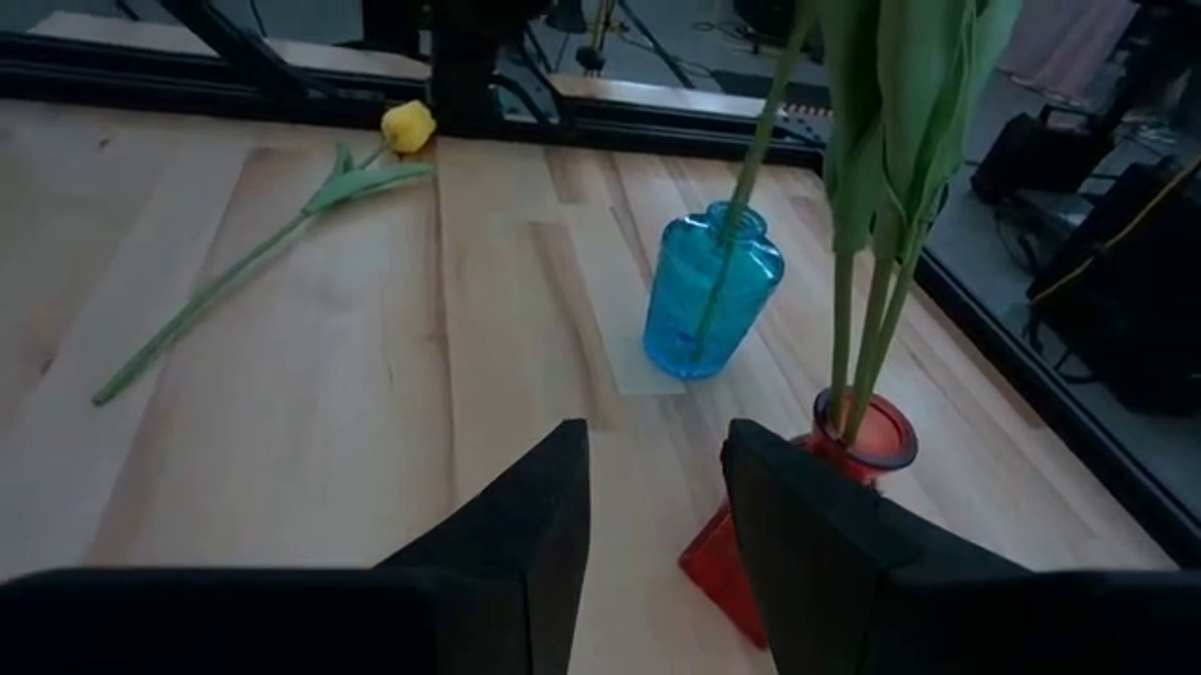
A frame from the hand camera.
Query: If you stood where the camera is, facing the same way, which way, right or left, would you turn your head to look straight at the yellow tulip @ column 406, row 124?
Result: Left
Query: Suppose the picture is drawn on a screen starting at its bottom row. Which shows up first, the yellow tulip @ column 406, row 124 or the stem @ column 239, row 270?
Result: The stem
Query: After rotating the image 180 degrees, is the red vase @ column 882, row 452 on the left or right of the stem @ column 239, row 270?
Result: Left
Query: If objects are stored in an array ordered by image column, with index 0 at the left, which gets the last index: the red vase @ column 882, row 452 or the yellow tulip @ column 406, row 124?
Result: The red vase
Query: Towing the yellow tulip @ column 406, row 124 and the red vase @ column 882, row 452 away from the lens together, is the yellow tulip @ column 406, row 124 the trailing one?
Result: No
